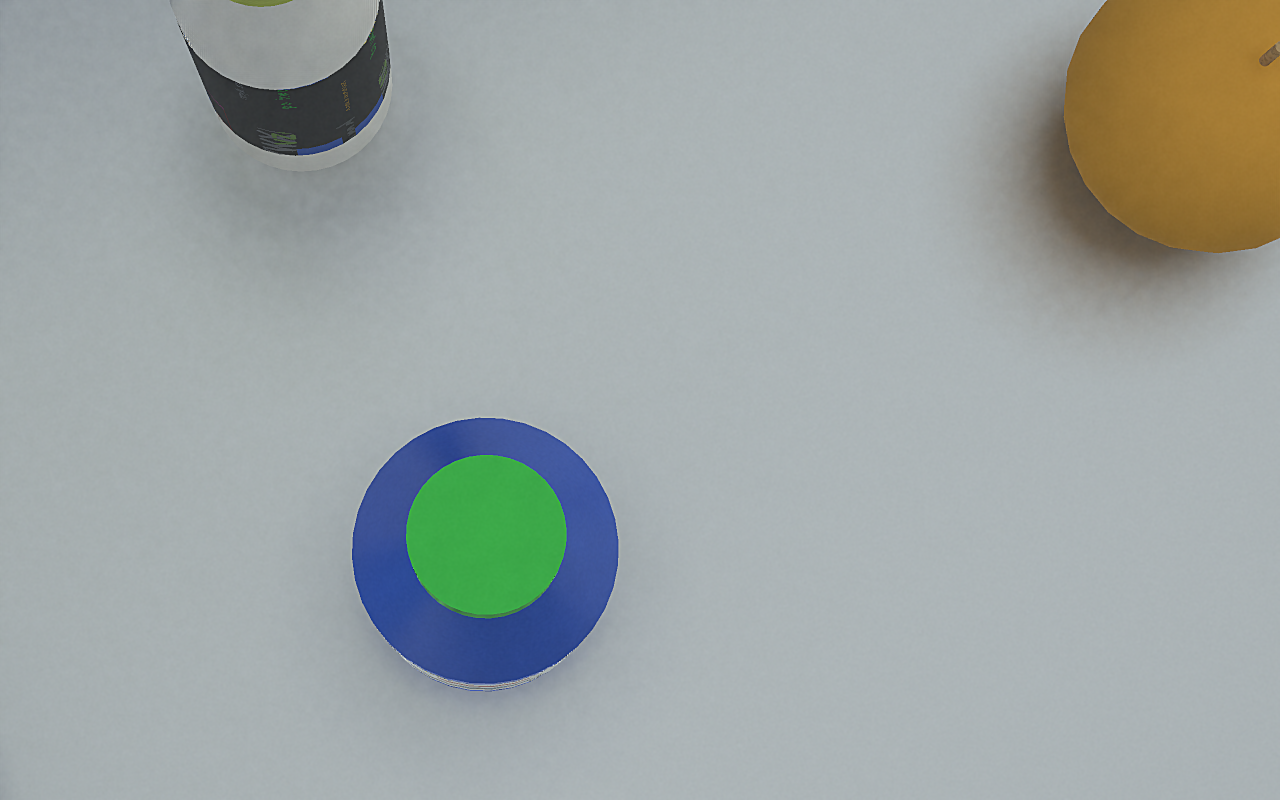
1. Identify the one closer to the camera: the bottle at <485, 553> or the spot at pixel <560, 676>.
The bottle at <485, 553>.
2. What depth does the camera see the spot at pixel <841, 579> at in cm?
About 52.8 centimetres.
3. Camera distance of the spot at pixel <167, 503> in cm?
About 51.9 centimetres.
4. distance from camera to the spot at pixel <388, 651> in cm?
About 51.8 centimetres.
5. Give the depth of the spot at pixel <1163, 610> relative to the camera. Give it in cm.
About 53.3 centimetres.
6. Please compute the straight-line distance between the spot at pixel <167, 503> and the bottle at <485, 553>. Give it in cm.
About 13.3 centimetres.
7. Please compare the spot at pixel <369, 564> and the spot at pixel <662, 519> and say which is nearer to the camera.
The spot at pixel <369, 564>.
